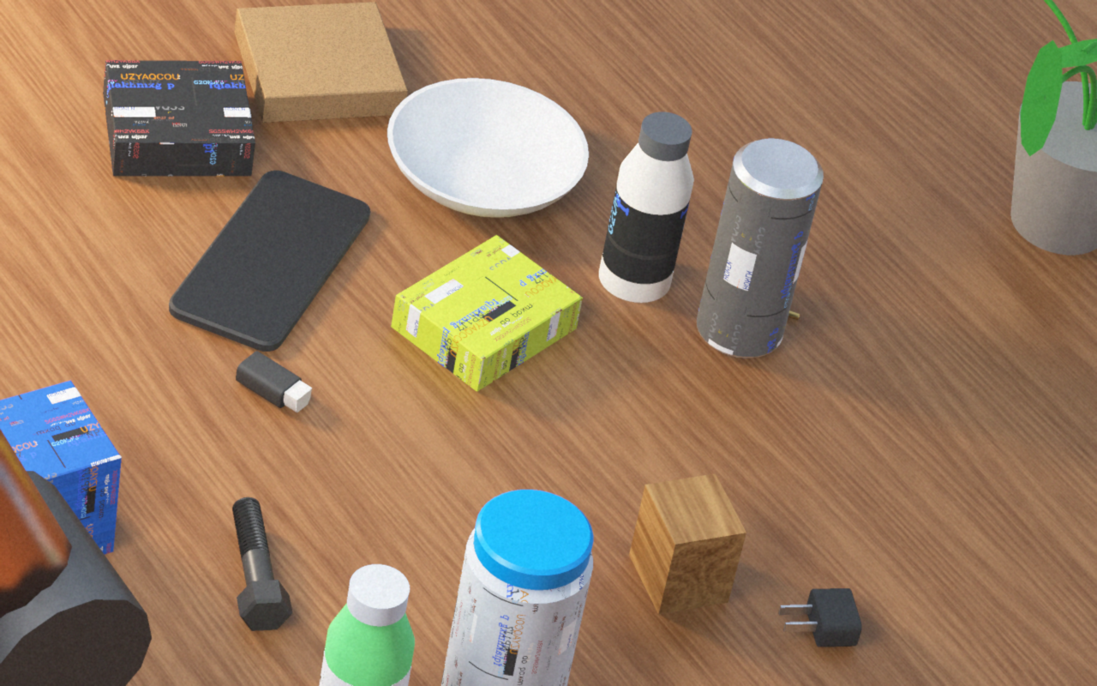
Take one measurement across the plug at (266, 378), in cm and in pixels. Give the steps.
True size ≈ 4.5 cm
Edge pixels: (242, 363), (307, 403)
Size in pixels = sqrt((307 - 242)^2 + (403 - 363)^2) = 76 px
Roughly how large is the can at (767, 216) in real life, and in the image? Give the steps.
True size ≈ 13.9 cm
Edge pixels: (734, 357), (785, 140)
Size in pixels = sqrt((785 - 734)^2 + (357 - 140)^2) = 223 px
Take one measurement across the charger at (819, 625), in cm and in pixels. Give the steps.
True size ≈ 3.3 cm
Edge pixels: (819, 589), (820, 647)
Size in pixels = sqrt((820 - 819)^2 + (647 - 589)^2) = 58 px
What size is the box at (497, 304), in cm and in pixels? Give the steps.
True size ≈ 9.2 cm
Edge pixels: (424, 351), (548, 272)
Size in pixels = sqrt((548 - 424)^2 + (351 - 272)^2) = 147 px
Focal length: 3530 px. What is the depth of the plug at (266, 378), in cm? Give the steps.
Depth = focal length * true size / size in pixels = 3530 * 4.5 / 76 = 209.0 cm
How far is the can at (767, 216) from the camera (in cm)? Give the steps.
Depth = focal length * true size / size in pixels = 3530 * 13.9 / 223 = 220.0 cm
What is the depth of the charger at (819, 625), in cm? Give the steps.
Depth = focal length * true size / size in pixels = 3530 * 3.3 / 58 = 200.8 cm
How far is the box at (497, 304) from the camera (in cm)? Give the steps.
Depth = focal length * true size / size in pixels = 3530 * 9.2 / 147 = 220.9 cm
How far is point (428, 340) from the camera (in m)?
2.074
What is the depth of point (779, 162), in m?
2.045
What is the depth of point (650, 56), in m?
2.323
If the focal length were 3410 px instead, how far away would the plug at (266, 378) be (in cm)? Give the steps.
Depth = focal length * true size / size in pixels = 3410 * 4.5 / 76 = 201.9 cm
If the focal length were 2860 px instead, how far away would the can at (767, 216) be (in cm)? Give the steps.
Depth = focal length * true size / size in pixels = 2860 * 13.9 / 223 = 178.3 cm
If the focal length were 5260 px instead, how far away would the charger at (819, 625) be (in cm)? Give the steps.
Depth = focal length * true size / size in pixels = 5260 * 3.3 / 58 = 299.3 cm
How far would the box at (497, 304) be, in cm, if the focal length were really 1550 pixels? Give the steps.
Depth = focal length * true size / size in pixels = 1550 * 9.2 / 147 = 97.0 cm
